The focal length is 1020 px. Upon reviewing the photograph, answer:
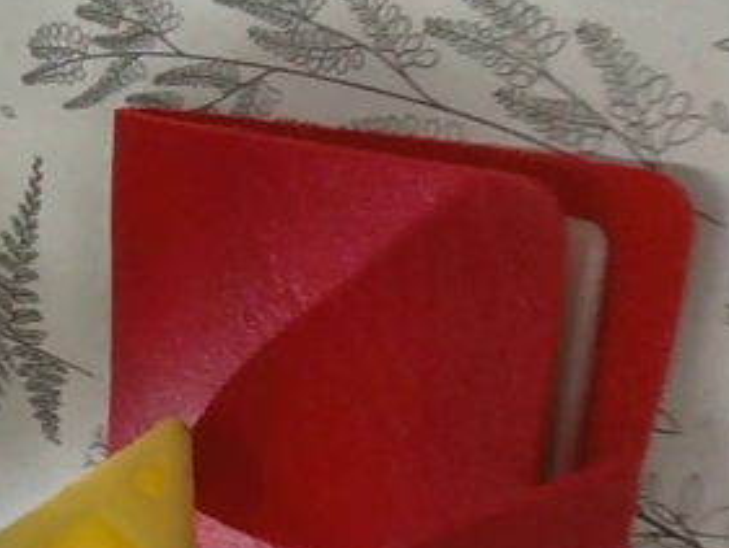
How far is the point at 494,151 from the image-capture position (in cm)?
12.8

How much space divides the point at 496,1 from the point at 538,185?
0.026 meters

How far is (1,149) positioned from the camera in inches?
6.78

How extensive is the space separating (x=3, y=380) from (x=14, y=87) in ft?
0.172

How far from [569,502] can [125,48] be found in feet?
0.310

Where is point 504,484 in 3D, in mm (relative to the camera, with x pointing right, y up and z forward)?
(17, -26, 124)

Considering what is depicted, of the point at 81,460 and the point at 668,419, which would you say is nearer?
the point at 668,419

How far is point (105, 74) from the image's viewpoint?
6.24 inches

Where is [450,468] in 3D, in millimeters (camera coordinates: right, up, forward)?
(11, -24, 126)

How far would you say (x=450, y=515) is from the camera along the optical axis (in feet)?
0.417

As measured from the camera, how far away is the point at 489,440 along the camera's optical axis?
0.406 ft

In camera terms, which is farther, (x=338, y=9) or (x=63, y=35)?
(x=63, y=35)

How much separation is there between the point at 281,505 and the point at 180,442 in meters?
0.017

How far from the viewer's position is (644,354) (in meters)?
0.121

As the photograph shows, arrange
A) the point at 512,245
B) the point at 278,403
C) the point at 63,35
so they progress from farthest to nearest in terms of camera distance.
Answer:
the point at 63,35, the point at 278,403, the point at 512,245

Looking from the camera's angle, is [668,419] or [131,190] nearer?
[668,419]

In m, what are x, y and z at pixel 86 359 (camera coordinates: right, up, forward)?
(-0.047, -0.014, 0.170)

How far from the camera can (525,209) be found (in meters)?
0.117

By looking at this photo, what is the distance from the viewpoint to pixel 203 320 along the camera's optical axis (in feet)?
0.474

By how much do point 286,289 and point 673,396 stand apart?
51 millimetres

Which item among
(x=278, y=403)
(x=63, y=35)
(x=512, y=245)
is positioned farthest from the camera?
(x=63, y=35)

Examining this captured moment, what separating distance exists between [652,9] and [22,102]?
0.104m

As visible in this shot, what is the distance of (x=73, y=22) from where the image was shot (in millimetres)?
160
